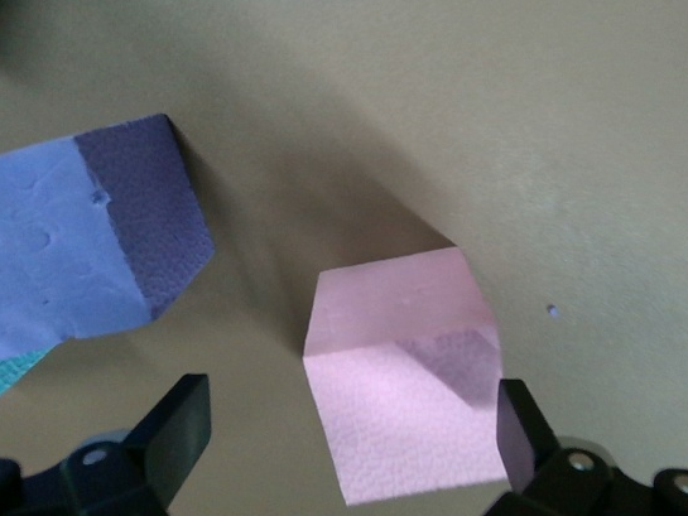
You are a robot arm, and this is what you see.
From the TCP, which is closer: the pink block @ x=402, y=358 or the sky-blue block @ x=94, y=237? Answer: The pink block.
